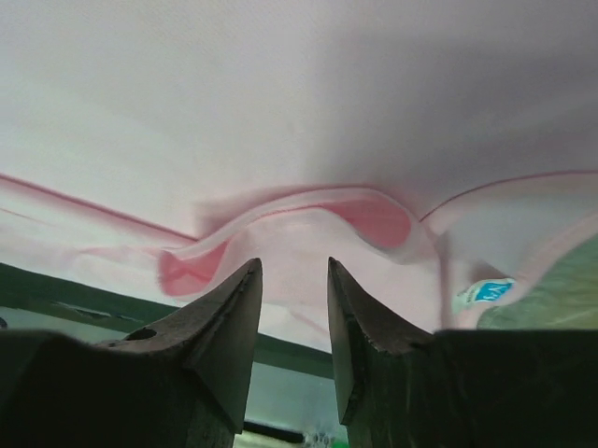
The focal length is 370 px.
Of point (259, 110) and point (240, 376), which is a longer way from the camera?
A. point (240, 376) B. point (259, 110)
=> B.
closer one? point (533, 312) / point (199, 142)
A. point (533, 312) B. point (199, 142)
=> B.
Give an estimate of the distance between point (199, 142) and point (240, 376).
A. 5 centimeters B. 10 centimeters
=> B.
